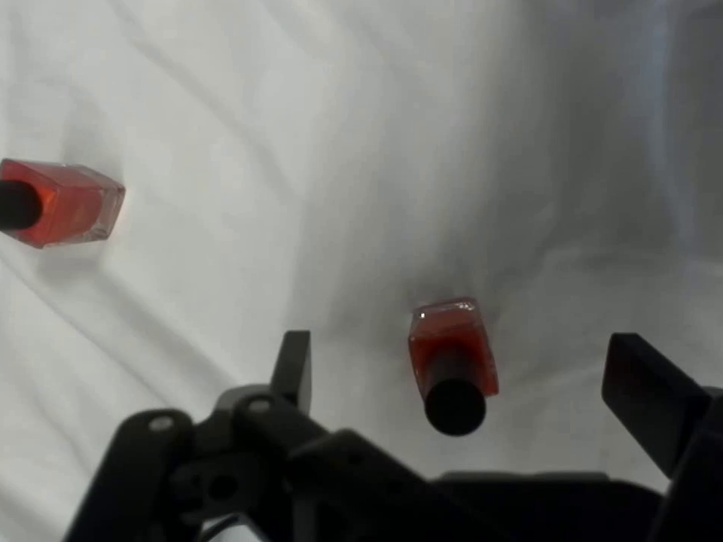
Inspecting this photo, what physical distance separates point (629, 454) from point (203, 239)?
0.198 metres

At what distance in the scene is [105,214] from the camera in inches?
9.19

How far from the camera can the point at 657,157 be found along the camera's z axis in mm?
209

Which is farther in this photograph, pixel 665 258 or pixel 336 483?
pixel 665 258

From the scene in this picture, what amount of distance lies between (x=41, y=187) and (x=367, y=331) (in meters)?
0.137

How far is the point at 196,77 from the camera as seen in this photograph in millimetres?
226

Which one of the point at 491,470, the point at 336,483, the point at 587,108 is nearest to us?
the point at 336,483

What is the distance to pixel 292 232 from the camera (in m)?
0.231

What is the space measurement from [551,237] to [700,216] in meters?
0.054

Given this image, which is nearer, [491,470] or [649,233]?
[649,233]

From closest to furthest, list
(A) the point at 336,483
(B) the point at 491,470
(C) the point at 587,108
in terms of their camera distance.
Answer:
(A) the point at 336,483
(C) the point at 587,108
(B) the point at 491,470

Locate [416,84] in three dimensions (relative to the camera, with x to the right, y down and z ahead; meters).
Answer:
(0.021, -0.073, 0.216)

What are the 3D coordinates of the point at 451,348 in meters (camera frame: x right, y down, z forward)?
(0.029, 0.026, 0.182)

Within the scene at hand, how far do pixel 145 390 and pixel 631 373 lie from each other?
0.200m

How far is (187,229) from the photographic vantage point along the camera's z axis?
23.7cm

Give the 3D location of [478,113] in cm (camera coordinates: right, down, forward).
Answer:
(4.5, -6.1, 21.5)

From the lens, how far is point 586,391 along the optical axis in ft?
0.739

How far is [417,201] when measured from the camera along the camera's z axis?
0.731ft

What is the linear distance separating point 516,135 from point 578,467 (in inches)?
5.46

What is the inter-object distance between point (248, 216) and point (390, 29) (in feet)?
0.306

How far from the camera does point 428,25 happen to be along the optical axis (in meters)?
0.212

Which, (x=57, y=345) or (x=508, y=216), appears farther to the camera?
(x=57, y=345)

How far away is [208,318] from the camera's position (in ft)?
0.795
